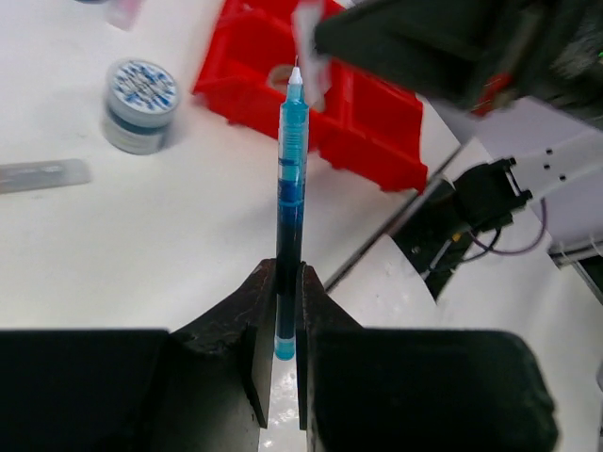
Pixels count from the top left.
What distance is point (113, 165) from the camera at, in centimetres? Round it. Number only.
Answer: 37
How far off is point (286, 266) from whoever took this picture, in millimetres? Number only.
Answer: 138
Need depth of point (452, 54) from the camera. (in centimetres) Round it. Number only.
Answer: 17
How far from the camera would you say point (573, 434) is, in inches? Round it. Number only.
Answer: 23
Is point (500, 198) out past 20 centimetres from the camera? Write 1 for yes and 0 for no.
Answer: 1
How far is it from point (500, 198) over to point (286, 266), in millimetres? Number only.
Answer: 417
